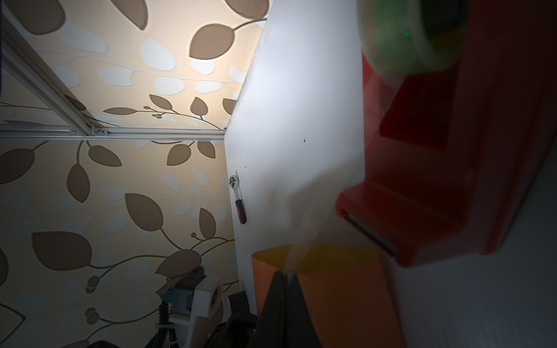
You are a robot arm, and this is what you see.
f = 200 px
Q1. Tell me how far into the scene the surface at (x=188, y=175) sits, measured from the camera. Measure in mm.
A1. 754 millimetres

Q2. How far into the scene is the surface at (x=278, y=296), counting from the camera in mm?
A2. 73 millimetres

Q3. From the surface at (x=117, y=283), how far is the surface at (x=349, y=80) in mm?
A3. 817 millimetres

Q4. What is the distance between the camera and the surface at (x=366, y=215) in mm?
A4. 91 millimetres

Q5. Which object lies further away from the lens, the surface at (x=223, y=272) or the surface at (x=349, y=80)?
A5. The surface at (x=223, y=272)

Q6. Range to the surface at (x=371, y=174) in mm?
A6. 110 millimetres

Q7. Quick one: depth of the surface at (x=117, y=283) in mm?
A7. 597 millimetres

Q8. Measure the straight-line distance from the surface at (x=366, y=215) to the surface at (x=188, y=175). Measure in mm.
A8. 781 millimetres

